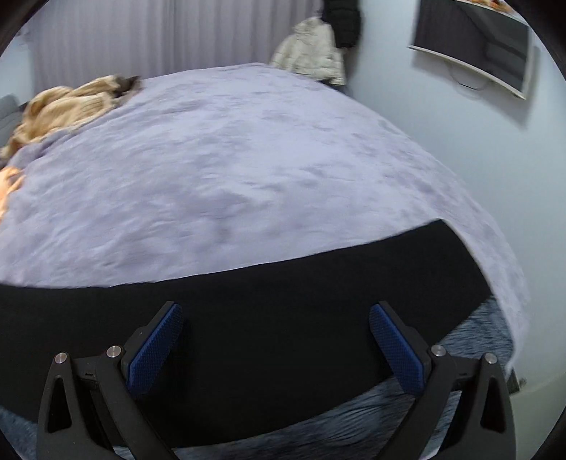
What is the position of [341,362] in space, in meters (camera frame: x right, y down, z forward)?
(0.031, 0.068, 0.098)

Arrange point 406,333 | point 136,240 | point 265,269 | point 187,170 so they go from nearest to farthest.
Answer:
point 406,333
point 265,269
point 136,240
point 187,170

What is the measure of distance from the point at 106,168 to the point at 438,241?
16.85 inches

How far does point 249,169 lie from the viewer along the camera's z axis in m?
0.247

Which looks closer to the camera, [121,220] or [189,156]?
[121,220]

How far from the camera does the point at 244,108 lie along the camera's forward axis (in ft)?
1.380

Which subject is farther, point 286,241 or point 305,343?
point 286,241

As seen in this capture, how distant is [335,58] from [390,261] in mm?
1729

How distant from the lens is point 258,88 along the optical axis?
0.597m

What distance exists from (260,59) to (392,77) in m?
1.063

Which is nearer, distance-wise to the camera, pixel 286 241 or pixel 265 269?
pixel 265 269

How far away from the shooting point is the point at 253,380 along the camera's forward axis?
3.56 inches

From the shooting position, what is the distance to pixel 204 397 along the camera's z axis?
0.266ft

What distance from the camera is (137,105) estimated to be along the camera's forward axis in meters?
0.511

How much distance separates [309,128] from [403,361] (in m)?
0.356

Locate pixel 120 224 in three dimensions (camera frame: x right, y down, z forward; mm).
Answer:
(-160, -7, 177)

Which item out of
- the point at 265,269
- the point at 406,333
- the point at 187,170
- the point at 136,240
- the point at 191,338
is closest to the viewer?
the point at 406,333

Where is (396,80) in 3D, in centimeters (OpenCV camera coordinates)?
(73.1, -96.4, 104.1)

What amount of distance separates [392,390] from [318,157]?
25.7cm

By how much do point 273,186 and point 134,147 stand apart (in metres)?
0.270

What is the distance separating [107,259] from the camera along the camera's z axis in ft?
0.486

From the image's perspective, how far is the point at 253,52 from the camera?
1.370m

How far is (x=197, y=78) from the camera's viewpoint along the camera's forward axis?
0.758 m
